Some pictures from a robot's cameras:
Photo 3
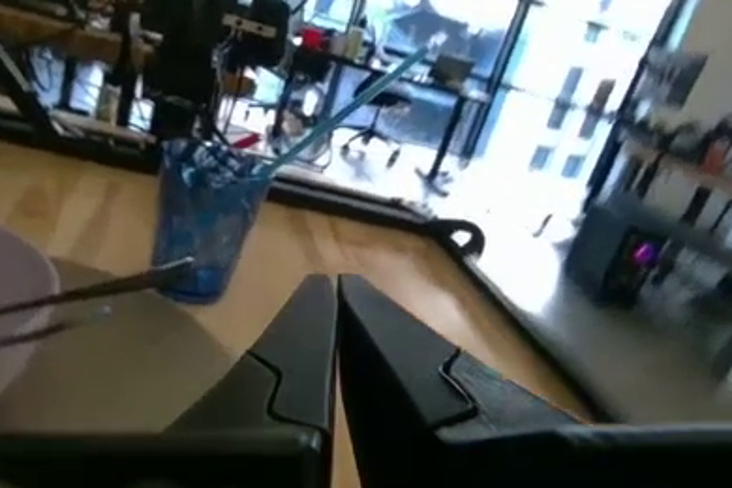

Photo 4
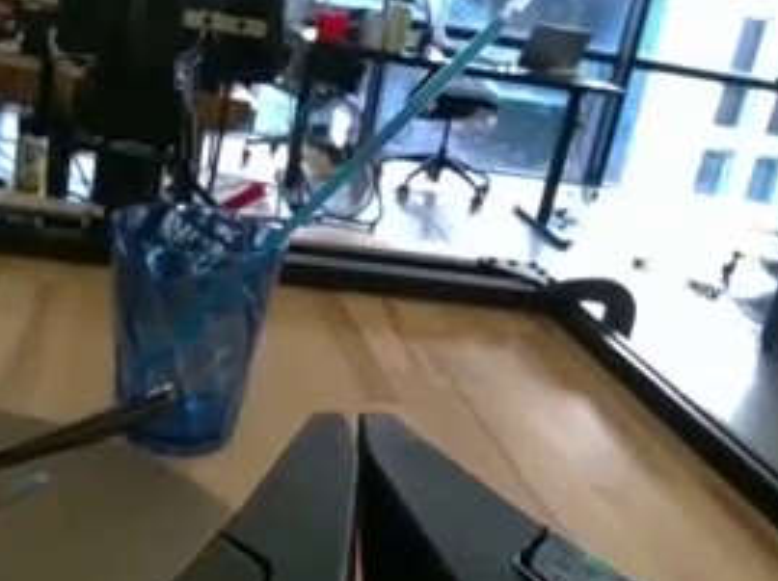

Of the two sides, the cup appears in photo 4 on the left.
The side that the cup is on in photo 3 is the left.
